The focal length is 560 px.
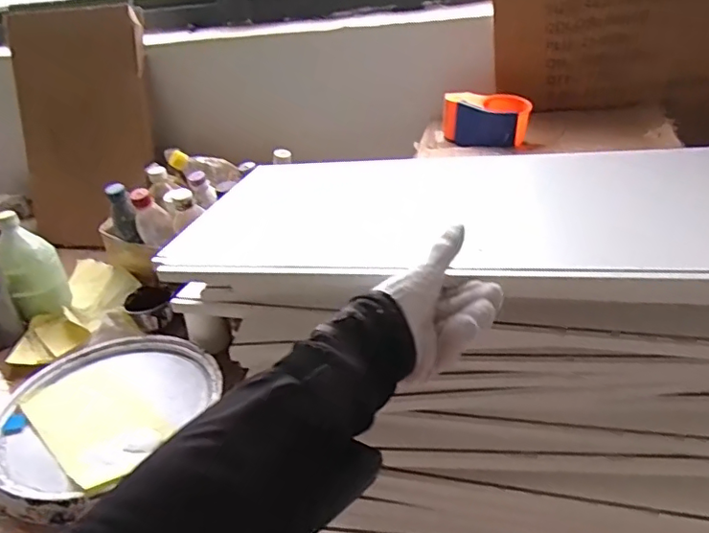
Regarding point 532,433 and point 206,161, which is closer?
point 532,433

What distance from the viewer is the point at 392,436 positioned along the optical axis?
509mm

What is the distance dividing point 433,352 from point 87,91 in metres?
0.884

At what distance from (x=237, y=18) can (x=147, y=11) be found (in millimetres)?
161

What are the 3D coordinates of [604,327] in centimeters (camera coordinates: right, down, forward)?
(23.1, 5.6, 52.0)

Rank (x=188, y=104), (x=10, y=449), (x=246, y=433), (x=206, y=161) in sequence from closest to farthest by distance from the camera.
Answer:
1. (x=246, y=433)
2. (x=10, y=449)
3. (x=206, y=161)
4. (x=188, y=104)

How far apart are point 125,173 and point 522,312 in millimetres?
891

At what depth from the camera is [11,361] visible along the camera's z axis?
2.663 feet

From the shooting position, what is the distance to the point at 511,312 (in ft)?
1.689

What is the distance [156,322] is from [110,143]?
0.429m

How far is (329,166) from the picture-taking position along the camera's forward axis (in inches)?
32.95

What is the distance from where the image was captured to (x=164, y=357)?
0.818 metres

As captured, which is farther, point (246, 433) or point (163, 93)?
point (163, 93)

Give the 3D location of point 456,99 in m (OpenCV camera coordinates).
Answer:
(0.158, -0.258, 0.868)

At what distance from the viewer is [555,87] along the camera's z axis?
92.6 centimetres

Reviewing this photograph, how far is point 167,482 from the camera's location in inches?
10.90

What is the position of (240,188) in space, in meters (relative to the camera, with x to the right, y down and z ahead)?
(-0.149, -0.103, 0.738)

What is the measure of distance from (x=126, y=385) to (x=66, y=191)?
50.9cm

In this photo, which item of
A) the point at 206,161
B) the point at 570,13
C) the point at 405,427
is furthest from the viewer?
the point at 206,161

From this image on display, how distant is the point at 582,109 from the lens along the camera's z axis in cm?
94.4

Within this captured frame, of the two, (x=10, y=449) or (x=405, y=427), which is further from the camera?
(x=10, y=449)

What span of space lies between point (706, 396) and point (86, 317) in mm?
818

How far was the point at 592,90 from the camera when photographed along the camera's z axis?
0.922 metres
